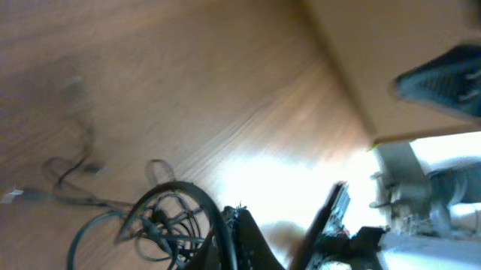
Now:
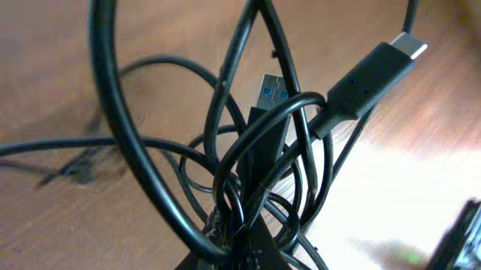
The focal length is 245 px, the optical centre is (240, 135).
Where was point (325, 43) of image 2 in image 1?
[209, 62]
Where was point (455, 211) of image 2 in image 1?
[326, 194]
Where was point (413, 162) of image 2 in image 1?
[290, 157]
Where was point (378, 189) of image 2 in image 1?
[261, 179]
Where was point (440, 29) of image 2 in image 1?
[305, 57]
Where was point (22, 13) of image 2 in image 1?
out of view
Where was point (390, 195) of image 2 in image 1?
[272, 183]
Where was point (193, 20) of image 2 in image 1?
[83, 39]
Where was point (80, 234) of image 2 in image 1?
out of view
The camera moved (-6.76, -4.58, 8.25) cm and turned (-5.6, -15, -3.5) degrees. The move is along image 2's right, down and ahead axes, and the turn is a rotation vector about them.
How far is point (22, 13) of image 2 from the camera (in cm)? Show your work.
Same point in image 1: out of view, so can't triangulate
Depth by eye: about 25.4 cm
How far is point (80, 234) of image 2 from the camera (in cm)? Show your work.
Same point in image 1: out of view, so can't triangulate
Depth by eye: about 25.5 cm
